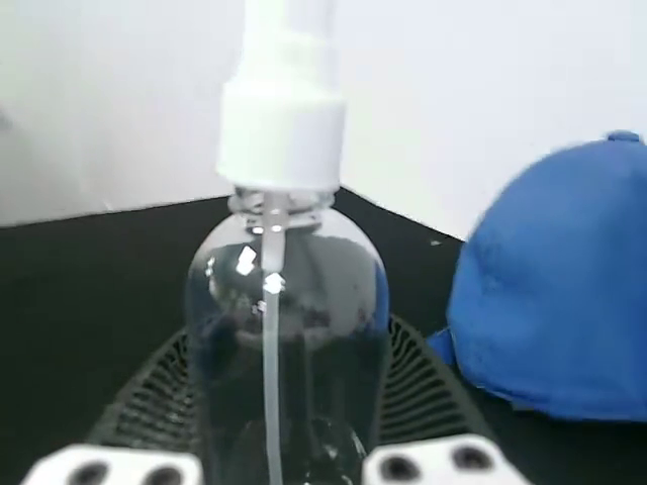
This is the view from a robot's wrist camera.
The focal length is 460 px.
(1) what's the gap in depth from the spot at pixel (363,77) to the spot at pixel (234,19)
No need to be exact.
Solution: 0.12 metres
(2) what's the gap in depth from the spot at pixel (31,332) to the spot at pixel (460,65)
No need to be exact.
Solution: 0.17 metres
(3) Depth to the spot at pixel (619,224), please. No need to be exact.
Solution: 0.20 metres
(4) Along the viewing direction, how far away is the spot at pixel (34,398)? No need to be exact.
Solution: 0.18 metres
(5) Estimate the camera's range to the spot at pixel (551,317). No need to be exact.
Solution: 0.20 metres
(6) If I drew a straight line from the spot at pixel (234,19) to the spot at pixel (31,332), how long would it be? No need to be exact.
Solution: 0.48 metres
